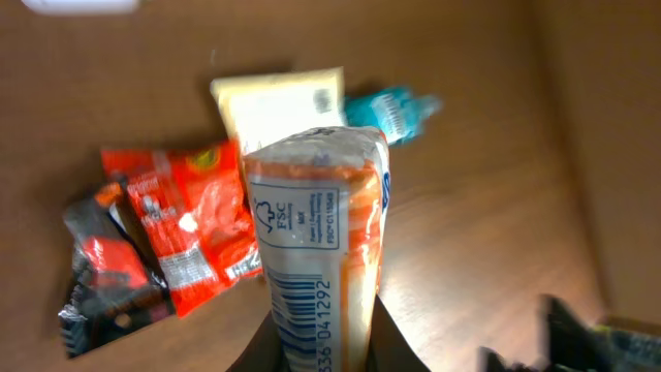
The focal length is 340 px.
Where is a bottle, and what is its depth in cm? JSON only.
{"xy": [388, 110], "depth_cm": 41.4}
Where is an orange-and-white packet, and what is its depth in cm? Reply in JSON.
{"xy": [317, 176], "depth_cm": 5.2}
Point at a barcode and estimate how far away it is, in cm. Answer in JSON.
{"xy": [292, 285], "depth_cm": 6.0}
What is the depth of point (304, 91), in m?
0.342
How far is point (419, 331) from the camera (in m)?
0.451
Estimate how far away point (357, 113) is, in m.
0.404
